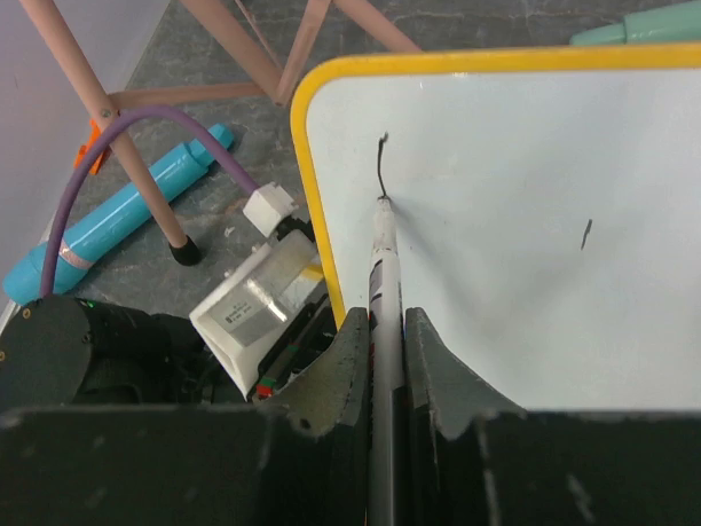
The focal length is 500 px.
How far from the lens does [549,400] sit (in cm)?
20.5

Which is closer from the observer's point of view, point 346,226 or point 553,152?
point 553,152

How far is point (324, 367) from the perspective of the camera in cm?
9.7

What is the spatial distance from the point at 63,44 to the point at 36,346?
153mm

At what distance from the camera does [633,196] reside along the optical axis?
0.14 metres

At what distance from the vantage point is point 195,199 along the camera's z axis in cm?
45.1

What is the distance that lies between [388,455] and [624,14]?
0.39 metres

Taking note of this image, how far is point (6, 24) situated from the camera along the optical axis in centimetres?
46.6

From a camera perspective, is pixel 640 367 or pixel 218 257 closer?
pixel 640 367

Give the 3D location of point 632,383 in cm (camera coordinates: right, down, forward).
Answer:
(10.9, 4.6, 18.1)

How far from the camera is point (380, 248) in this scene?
0.519 ft

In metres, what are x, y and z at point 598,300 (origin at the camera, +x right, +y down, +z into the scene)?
(0.089, 0.014, 0.169)

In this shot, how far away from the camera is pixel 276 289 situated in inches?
7.98

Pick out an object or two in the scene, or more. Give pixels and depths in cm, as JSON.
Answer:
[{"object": "board", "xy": [623, 250], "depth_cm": 15.5}, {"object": "white marker", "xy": [385, 265], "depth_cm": 15.0}, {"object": "cyan tube", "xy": [115, 213], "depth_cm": 43.8}]

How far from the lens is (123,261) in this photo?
46.4cm

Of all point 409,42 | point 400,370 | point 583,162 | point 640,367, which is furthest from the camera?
point 409,42

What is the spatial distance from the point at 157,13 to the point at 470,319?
0.50 meters

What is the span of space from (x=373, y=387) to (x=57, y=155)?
21.52 inches
